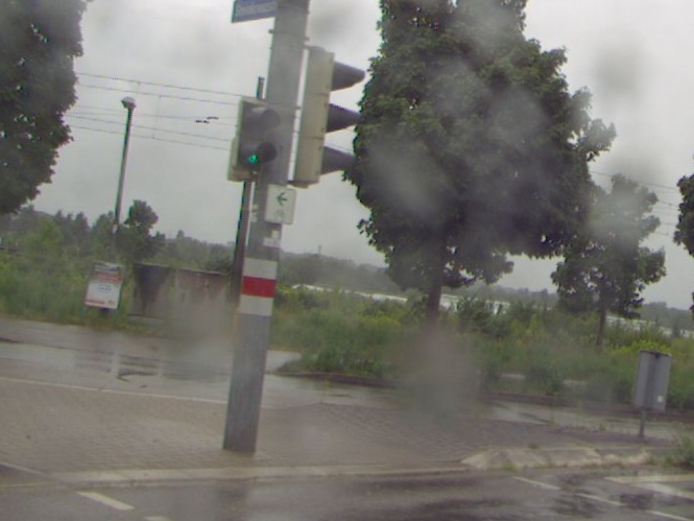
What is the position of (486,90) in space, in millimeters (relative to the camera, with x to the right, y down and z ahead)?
(2961, -3413, 21419)

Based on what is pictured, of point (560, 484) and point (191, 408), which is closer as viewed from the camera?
point (560, 484)

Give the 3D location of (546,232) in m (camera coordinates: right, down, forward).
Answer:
(4.46, -0.62, 22.60)

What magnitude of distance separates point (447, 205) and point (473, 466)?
13.9 m

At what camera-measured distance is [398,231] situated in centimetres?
2190

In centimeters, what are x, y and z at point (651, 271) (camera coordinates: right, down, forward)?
(1438, 51, 4701)

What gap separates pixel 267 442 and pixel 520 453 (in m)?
2.54

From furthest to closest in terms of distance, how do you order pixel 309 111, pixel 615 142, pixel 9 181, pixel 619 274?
pixel 619 274, pixel 615 142, pixel 9 181, pixel 309 111

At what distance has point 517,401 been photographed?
1925 cm

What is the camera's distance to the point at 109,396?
11984 mm

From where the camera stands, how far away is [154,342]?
67.7 ft

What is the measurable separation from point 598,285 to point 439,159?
27619mm

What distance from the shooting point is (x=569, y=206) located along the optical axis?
2405 centimetres

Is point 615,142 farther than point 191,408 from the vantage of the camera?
Yes

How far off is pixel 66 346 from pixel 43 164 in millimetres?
5912

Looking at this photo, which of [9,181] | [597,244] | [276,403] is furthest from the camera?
[597,244]

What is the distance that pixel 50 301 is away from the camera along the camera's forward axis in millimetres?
24548

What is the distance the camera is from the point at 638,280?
155 ft

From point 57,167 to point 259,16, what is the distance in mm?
14959

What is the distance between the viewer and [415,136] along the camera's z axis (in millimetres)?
20785

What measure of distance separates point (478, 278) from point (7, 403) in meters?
34.7

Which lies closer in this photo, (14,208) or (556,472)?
(556,472)

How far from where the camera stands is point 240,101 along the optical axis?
8.75 m
